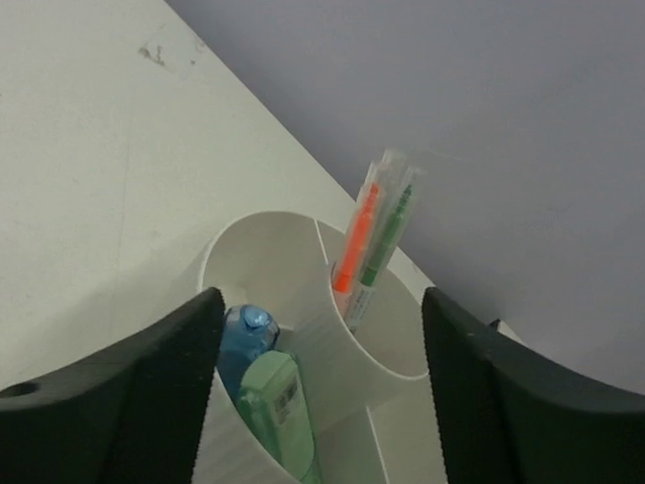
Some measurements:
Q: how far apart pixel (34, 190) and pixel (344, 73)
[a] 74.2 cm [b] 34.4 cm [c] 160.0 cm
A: b
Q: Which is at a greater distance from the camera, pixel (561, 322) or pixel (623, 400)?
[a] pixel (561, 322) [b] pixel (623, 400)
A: a
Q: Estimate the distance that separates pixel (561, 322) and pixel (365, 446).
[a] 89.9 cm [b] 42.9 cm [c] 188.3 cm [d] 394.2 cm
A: b
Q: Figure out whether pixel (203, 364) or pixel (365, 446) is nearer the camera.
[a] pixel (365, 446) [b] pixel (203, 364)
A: b
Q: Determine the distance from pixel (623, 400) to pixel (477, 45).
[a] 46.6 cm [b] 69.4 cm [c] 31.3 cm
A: a
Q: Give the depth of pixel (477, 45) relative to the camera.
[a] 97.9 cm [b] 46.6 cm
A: b
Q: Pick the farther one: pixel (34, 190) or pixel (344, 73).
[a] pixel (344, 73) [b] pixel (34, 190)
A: a
